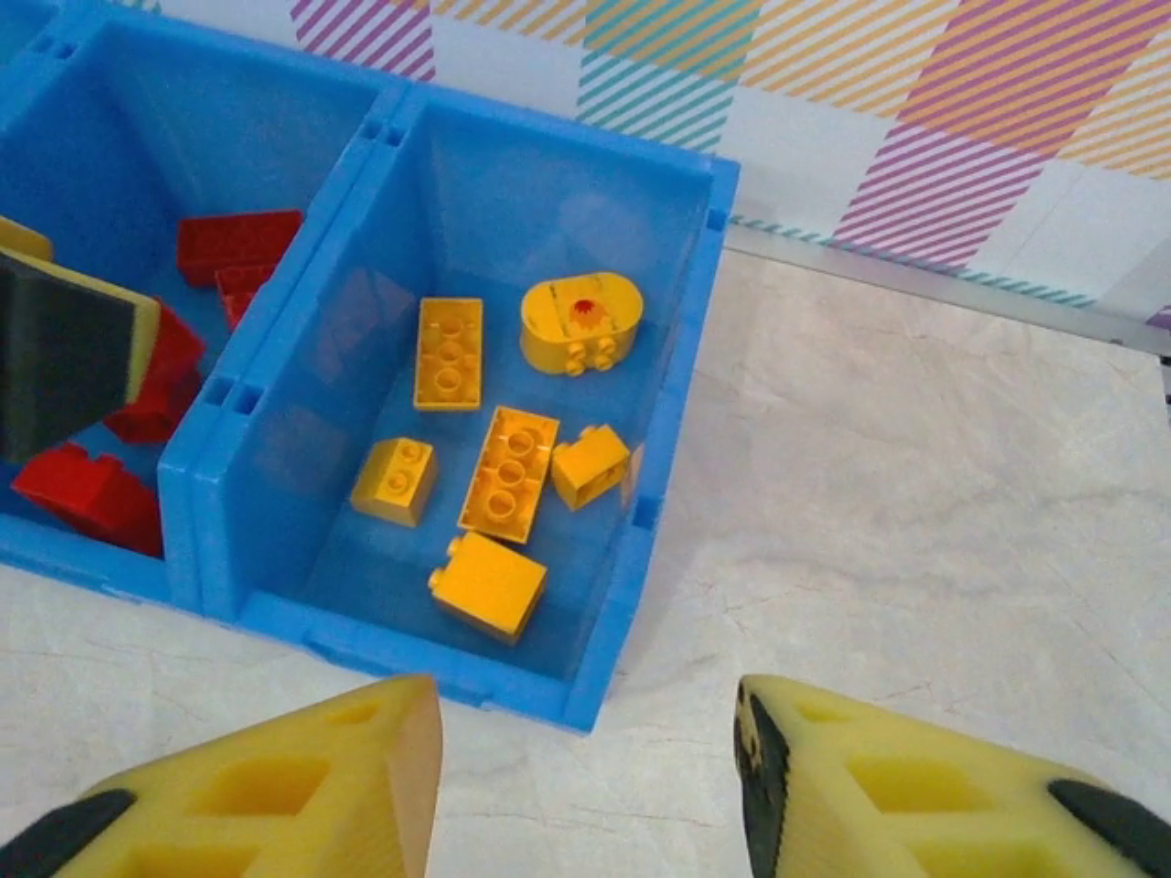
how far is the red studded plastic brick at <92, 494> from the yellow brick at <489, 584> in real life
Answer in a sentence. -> They're about 157 mm apart.
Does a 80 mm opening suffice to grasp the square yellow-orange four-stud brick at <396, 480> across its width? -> yes
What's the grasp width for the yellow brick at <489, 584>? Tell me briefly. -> 40 mm, roughly.
